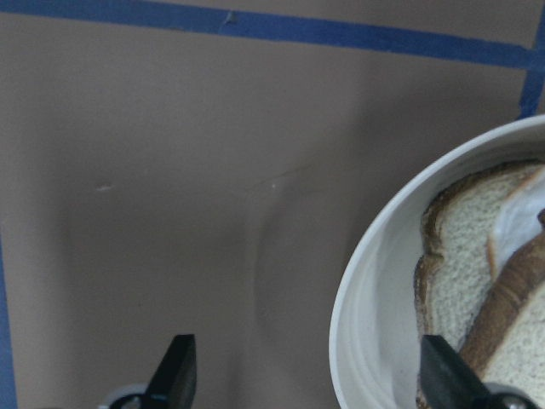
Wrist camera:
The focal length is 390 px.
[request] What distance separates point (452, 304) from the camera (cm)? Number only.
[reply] 18.8
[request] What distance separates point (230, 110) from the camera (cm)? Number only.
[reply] 17.2
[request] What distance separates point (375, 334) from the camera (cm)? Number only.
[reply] 20.3
